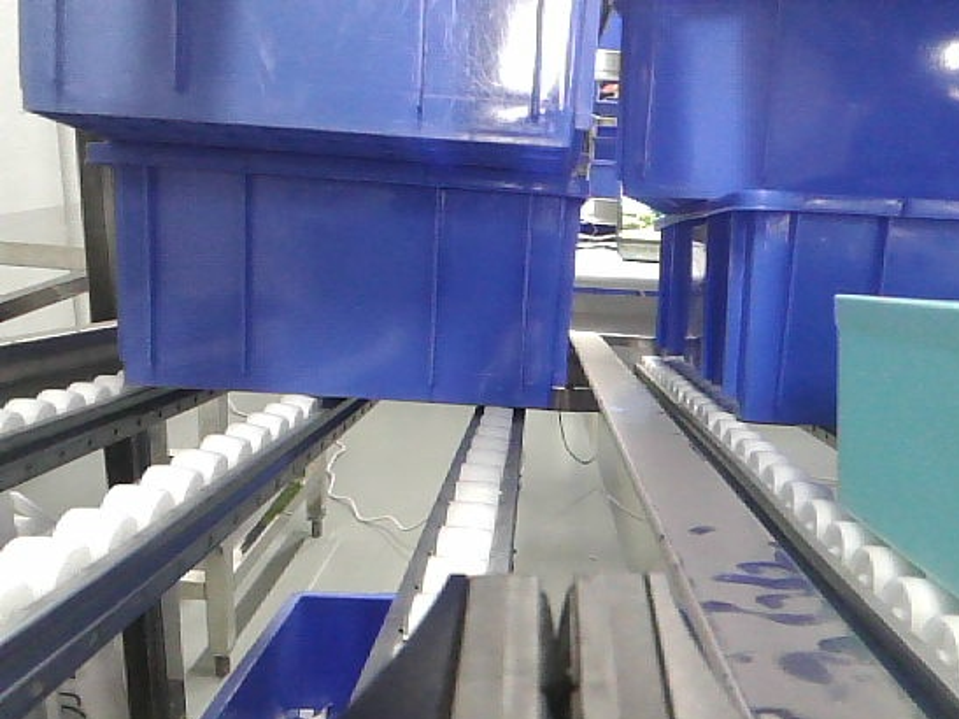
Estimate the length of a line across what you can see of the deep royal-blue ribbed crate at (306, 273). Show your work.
Actual span ~ 31.8 cm
Edges: (120, 263), (570, 289)
Apparent span = sqrt((570 - 120)**2 + (289 - 263)**2) = 451 px
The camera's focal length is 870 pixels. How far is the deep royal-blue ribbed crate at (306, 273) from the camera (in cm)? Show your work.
Distance from the camera = focal length * actual span / apparent span = 870 * 31.8 / 451 = 61.3 cm
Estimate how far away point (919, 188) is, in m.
0.712
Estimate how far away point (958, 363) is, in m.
0.302
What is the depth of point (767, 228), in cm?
61.3
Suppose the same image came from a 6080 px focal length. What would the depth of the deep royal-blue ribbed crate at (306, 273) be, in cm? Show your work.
Distance from the camera = focal length * actual span / apparent span = 6080 * 31.8 / 451 = 428.7 cm
